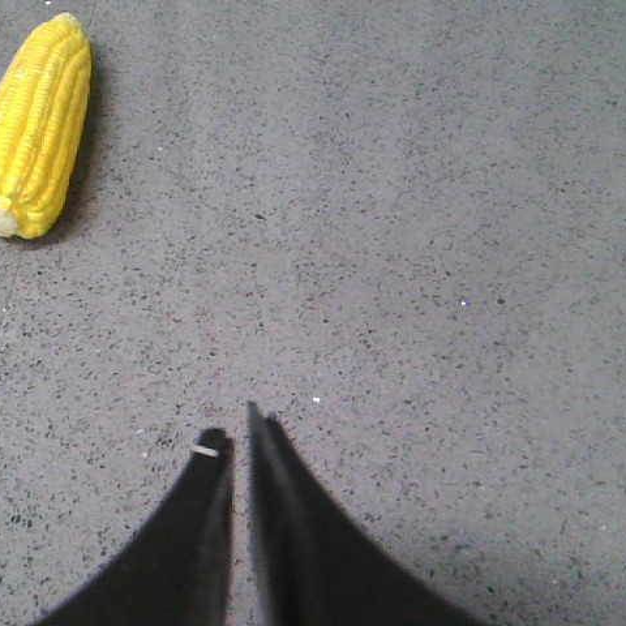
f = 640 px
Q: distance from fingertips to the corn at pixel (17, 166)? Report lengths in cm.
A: 23.7 centimetres
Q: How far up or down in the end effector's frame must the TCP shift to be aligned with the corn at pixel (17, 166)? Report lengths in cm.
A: 2.2 centimetres up
